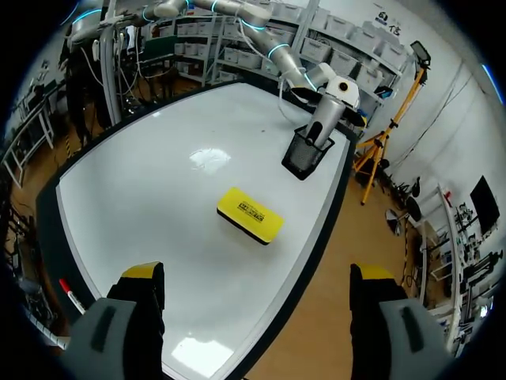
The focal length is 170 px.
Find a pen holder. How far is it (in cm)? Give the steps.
Position in the image: (303, 157)
Opposite edges: (291, 141), (318, 162)
Size in the image = √((318 - 291)² + (162 - 141)²) = 34 px
Physical size ≈ 7.4 cm
Depth = focal length × physical size / size in the image = 170 × 7.4 / 34 = 37.0 cm
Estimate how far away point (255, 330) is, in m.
0.184
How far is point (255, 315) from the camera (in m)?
0.199
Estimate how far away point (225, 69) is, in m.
2.094
